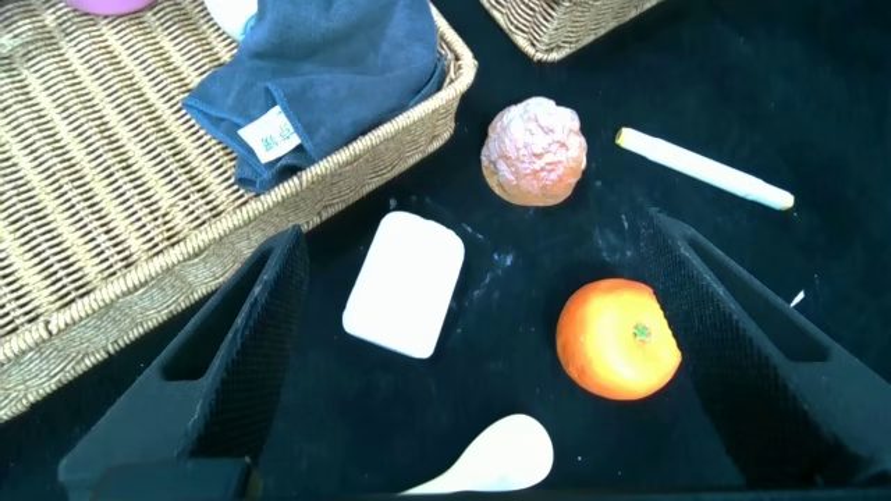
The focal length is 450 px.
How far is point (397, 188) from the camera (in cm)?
32.4
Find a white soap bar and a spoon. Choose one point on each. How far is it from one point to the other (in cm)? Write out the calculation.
White soap bar: at (400, 297), depth ≈ 27.7 cm
Spoon: at (506, 461), depth ≈ 26.8 cm
Difference in the image plane ≈ 11.7 cm
Depth difference = 27.7 - 26.8 = 0.9 cm
Straight-line distance = √(difference in the image plane² + depth difference²) = √(11.7² + 0.9²) = 11.7 cm
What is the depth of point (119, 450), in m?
0.062
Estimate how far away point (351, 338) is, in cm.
28.5
